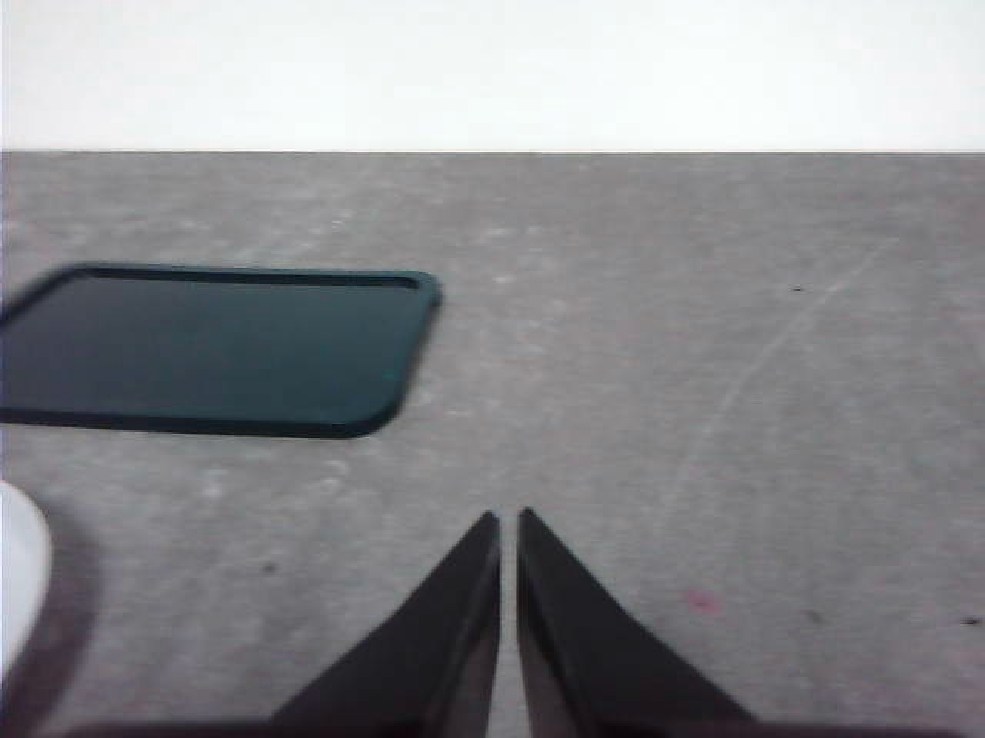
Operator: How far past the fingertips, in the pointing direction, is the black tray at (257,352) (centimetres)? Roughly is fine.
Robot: 26 cm.
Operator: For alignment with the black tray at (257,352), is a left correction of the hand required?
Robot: Yep.
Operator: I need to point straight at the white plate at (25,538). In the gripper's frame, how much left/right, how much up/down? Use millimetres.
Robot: 184 mm to the left and 85 mm down.
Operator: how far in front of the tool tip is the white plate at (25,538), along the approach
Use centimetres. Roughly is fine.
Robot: 12 cm.
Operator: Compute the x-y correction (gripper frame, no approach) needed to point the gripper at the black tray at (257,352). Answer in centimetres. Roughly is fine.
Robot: 14 cm to the left and 6 cm down.
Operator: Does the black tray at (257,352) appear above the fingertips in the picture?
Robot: Yep.
